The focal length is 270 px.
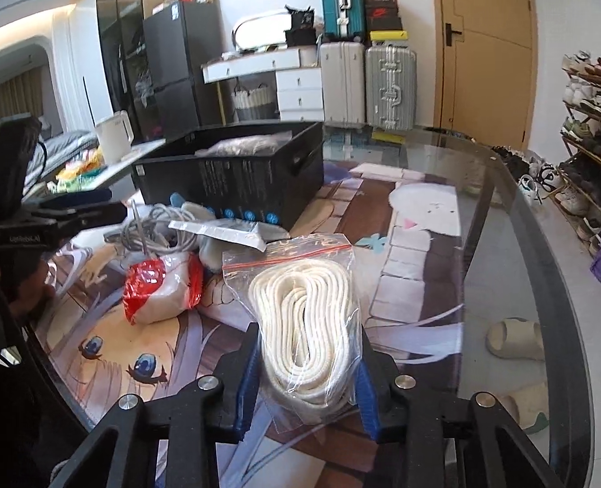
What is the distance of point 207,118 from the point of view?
7.124 ft

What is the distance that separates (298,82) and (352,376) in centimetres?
208.5

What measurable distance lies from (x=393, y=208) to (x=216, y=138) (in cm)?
23.7

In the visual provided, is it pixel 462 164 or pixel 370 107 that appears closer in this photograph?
pixel 462 164

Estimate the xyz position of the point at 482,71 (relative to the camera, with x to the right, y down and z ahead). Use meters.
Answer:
(1.485, -1.484, 1.552)

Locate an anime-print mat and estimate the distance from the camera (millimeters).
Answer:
(417,241), 216 millimeters

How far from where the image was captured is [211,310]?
0.574ft

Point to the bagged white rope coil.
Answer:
(306,308)

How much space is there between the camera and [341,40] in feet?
4.928

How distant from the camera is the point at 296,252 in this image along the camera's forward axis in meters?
0.154

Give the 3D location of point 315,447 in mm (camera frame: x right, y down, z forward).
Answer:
(6, 94, 101)

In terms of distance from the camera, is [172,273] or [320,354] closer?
[320,354]

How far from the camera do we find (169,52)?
5.716ft

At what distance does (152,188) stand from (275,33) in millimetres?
2349

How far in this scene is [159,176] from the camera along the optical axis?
0.806 feet

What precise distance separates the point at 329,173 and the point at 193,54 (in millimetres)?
2320

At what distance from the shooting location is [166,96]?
203.7 centimetres

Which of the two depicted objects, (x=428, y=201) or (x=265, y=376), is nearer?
(x=265, y=376)

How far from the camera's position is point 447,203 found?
0.266 metres
